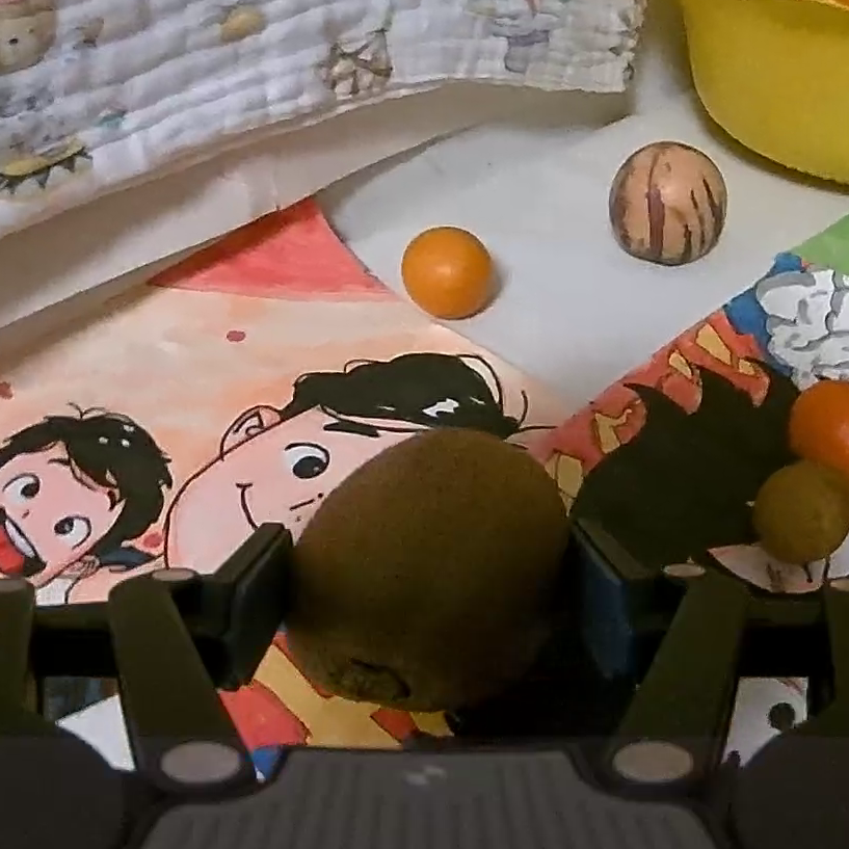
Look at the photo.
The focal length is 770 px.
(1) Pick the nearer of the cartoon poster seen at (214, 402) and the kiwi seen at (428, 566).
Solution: The kiwi
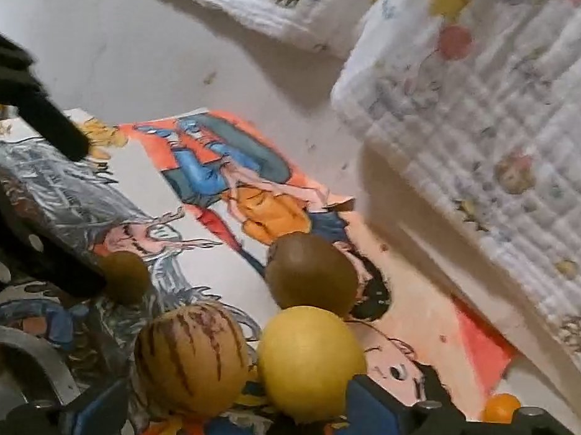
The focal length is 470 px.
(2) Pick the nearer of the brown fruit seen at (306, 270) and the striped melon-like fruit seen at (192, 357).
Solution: The striped melon-like fruit
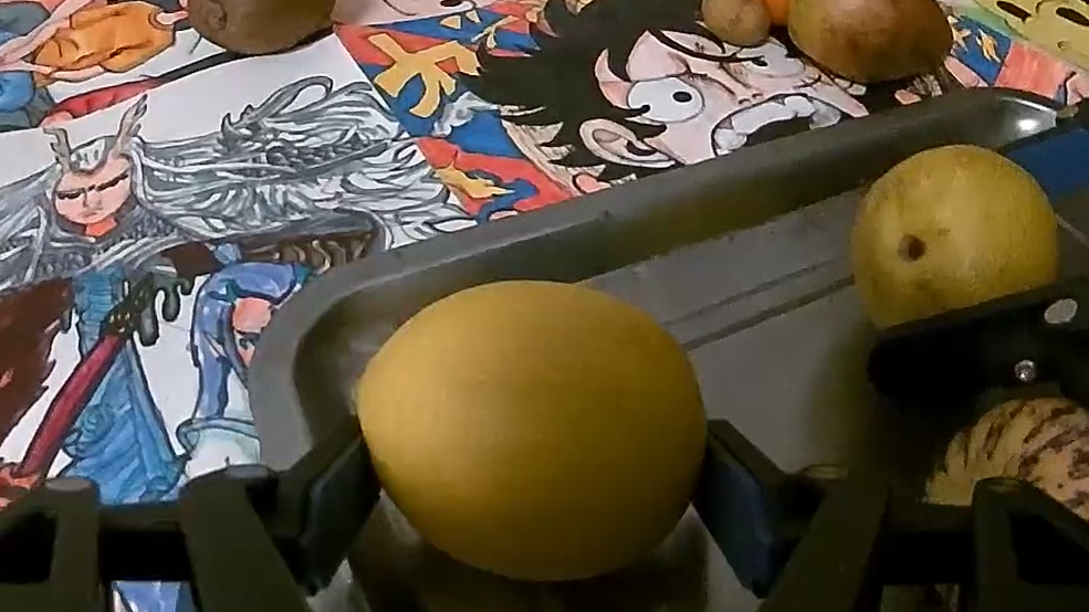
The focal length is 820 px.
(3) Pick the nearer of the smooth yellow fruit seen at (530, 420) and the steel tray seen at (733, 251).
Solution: The smooth yellow fruit
